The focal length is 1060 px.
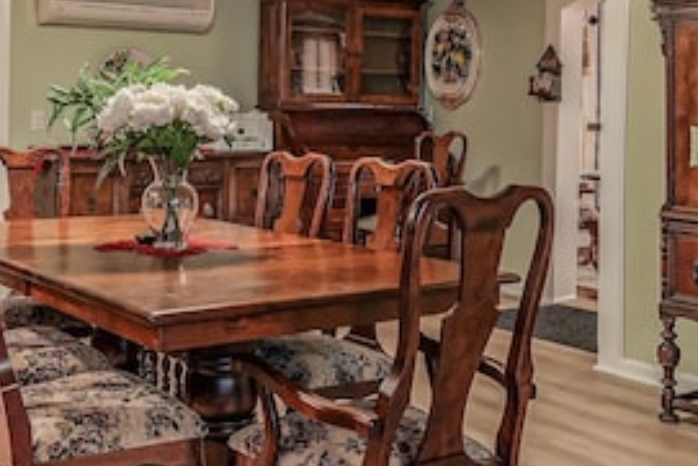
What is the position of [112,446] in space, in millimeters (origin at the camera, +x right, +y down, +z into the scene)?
(-529, 478, 2332)

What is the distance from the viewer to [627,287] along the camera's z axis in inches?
196

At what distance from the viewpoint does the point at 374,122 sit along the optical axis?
7289 millimetres

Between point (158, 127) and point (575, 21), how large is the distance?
4421mm

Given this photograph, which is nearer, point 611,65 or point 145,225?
point 145,225

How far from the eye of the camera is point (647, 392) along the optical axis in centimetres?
477

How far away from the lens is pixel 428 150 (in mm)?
7318

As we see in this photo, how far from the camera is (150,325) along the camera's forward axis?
2.20m

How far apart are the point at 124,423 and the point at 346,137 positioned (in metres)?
4.96

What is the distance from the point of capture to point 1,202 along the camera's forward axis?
5996mm

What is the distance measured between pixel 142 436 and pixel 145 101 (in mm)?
960

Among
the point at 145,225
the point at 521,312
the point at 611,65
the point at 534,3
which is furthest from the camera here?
the point at 534,3

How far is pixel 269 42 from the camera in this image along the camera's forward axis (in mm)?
6889

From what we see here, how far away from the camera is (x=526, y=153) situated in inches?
273

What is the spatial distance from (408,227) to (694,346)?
308 cm

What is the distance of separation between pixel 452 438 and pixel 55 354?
1.14 m

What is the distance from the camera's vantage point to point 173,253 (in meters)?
3.05

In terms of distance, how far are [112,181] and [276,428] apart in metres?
3.72

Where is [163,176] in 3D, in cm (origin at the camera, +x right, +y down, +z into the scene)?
(-55, -17, 310)

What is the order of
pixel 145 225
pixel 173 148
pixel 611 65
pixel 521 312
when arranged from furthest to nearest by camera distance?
pixel 611 65 > pixel 145 225 > pixel 173 148 > pixel 521 312

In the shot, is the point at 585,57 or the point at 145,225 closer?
the point at 145,225

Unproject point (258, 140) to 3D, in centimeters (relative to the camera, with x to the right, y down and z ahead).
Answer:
(-58, -59, 674)

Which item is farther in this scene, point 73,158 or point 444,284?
point 73,158
